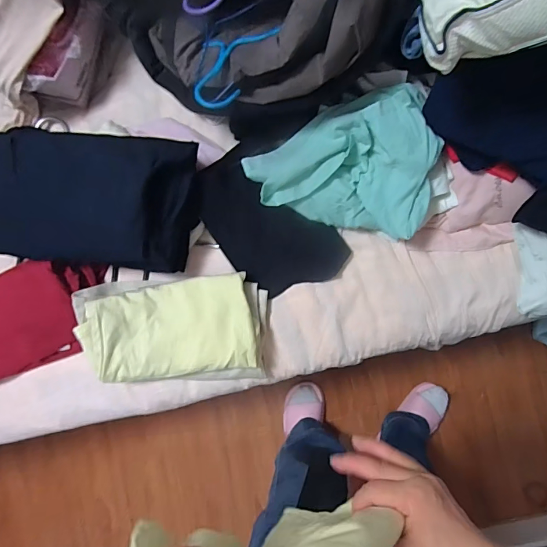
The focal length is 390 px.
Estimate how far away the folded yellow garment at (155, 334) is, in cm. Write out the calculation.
Edges: (75, 336), (260, 322)
Actual size ~ 28.9 cm
Apparent size = sqrt((260 - 75)**2 + (336 - 322)**2) = 186 px
Distance = focal length * actual size / apparent size = 390 * 28.9 / 186 = 60.6 cm
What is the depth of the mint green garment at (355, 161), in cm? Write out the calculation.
Edges: (241, 161), (438, 161)
Actual size ~ 29.3 cm
Apparent size = 438 - 241 = 197 px
Distance = focal length * actual size / apparent size = 390 * 29.3 / 197 = 58.0 cm
